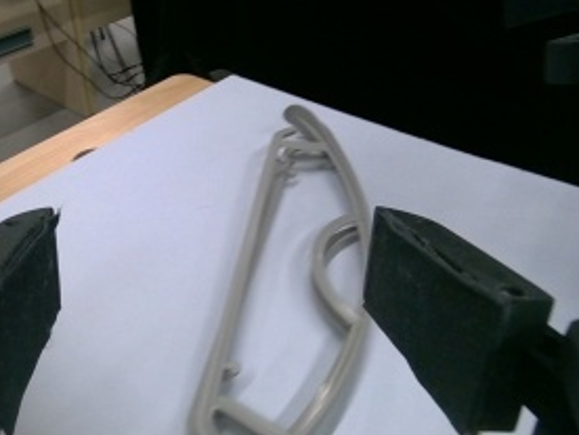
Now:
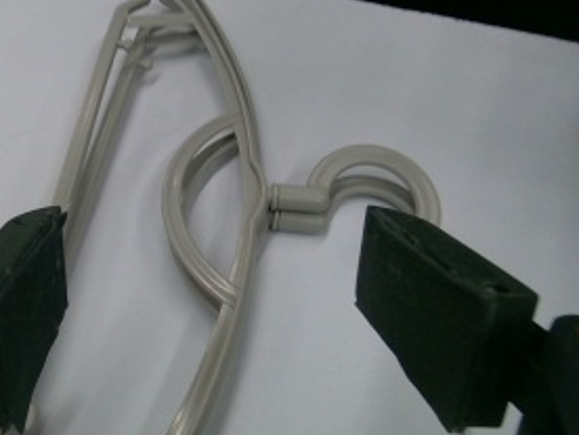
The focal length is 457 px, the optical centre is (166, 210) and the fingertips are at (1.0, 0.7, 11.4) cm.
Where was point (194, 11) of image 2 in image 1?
[326, 141]
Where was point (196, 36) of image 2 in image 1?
[326, 158]
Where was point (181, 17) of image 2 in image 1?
[317, 145]
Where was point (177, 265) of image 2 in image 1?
[316, 299]
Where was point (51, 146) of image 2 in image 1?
[225, 218]
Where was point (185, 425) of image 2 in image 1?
[326, 394]
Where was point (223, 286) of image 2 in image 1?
[350, 313]
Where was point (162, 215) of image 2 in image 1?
[310, 268]
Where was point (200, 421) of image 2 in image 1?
[336, 395]
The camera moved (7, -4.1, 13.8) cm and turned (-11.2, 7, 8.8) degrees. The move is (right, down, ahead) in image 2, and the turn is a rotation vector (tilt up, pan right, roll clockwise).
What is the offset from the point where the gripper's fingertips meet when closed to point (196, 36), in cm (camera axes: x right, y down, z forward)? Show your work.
In image 1: (326, 158)
Lens distortion: small
With the camera's turn undone = (326, 158) rotated by (11.2, -7, -8.8) degrees = (255, 47)
Shift in x = 255 - 196 = 59 px
Pixels from centre = 255 - 166 = 89 px
Depth = (focal length · move right - pixels from centre · move ahead) / shift = (457 · 7 - 89 · 13.8) / 59 = (3199 - 1228.2) / 59 = 1970.8 / 59 = 33.4 cm
Right of the camera = (x - centre x) · depth / focal length = (196 - 166) · 33.4 / 457 = 2.2 cm
Down from the camera = (y - centre y) · depth / focal length = (36 - 210) · 33.4 / 457 = -12.7 cm
From the fingertips = (right, down, depth) - fingertips = (2.2, -12.7, 33.4) - (1.0, 0.7, 11.4) = (1.2, -13.4, 22.0) cm
If I closed now, would that point be between the fingertips? no
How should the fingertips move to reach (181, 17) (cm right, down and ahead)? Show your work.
In image 1: (317, 145)
Lens distortion: small
With the camera's turn undone = (317, 145) rotated by (11.2, -7, -8.8) degrees = (245, 35)
Shift in x = 245 - 181 = 64 px
Pixels from centre = 245 - 166 = 79 px
Depth = (focal length · move right - pixels from centre · move ahead) / shift = (457 · 7 - 79 · 13.8) / 64 = (3199 - 1090.2) / 64 = 2108.8 / 64 = 33.0 cm
Right of the camera = (x - centre x) · depth / focal length = (181 - 166) · 33.0 / 457 = 1.1 cm
Down from the camera = (y - centre y) · depth / focal length = (17 - 210) · 33.0 / 457 = -13.9 cm
From the fingertips = (right, down, depth) - fingertips = (1.1, -13.9, 33.0) - (1.0, 0.7, 11.4) = (0.1, -14.6, 21.6) cm
If I closed now, would that point be between the fingertips? no
